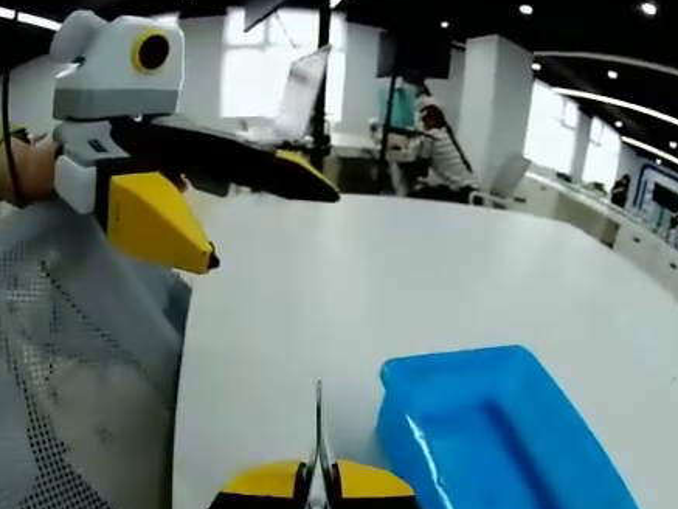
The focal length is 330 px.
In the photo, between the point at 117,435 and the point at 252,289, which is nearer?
the point at 117,435

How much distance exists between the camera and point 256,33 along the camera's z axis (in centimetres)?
327.2

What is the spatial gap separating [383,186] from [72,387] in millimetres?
2342

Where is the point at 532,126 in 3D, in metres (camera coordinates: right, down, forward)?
(3.030, -2.113, 4.221)

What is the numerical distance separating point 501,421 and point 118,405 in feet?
0.89

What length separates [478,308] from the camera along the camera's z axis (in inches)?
14.08

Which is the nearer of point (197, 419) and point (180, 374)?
point (197, 419)

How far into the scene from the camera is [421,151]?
6.842 feet

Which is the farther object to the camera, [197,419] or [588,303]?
[588,303]

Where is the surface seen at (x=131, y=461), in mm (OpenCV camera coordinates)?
(-130, 125, 143)

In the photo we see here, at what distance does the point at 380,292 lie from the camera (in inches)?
14.21

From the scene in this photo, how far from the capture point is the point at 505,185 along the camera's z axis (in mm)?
2068

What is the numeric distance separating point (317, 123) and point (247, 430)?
0.84m

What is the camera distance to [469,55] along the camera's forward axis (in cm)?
345.9

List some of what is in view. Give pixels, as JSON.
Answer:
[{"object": "tweezers", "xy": [320, 439]}]

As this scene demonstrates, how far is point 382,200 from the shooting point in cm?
75.0

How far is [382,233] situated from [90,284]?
43.9 cm

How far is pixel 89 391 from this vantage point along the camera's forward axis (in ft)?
0.47
